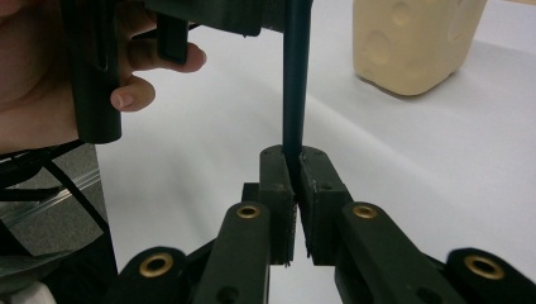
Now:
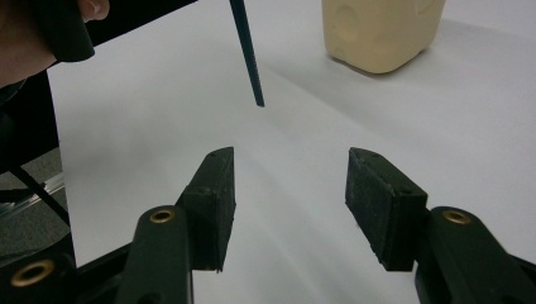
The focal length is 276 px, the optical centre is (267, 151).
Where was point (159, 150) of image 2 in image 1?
[193, 164]
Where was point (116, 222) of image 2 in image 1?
[155, 234]
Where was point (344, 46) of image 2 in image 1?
[374, 68]
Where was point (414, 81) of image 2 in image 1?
[443, 104]
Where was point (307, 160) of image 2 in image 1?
hidden
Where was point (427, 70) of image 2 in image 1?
[457, 93]
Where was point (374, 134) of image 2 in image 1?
[405, 157]
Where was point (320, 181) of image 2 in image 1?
hidden
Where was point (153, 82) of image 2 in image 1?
[184, 97]
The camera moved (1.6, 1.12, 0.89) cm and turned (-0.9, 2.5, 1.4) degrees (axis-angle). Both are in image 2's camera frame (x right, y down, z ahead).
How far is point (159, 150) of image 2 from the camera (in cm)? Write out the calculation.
Same point in image 1: (193, 164)
Lens distortion: small
With the camera's turn undone = (193, 164) rotated by (0.9, -2.5, -1.4) degrees = (180, 162)
Parallax in x = 180 - 159 = 21 px
Pixels from centre = 180 - 267 = -87 px
Depth = (focal length × move right - pixels from centre × move ahead) / parallax = (276 × 1.6 - (-87) × 0.89) / 21 = (441.6 - (-77.43)) / 21 = 519.03 / 21 = 24.7 cm
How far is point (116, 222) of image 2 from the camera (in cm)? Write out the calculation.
Same point in image 1: (155, 234)
Lens distortion: small
With the camera's turn undone = (155, 234) rotated by (0.9, -2.5, -1.4) degrees = (143, 234)
Parallax in x = 143 - 116 = 27 px
Pixels from centre = 143 - 267 = -124 px
Depth = (focal length × move right - pixels from centre × move ahead) / parallax = (276 × 1.6 - (-124) × 0.89) / 27 = (441.6 - (-110.36)) / 27 = 551.96 / 27 = 20.4 cm
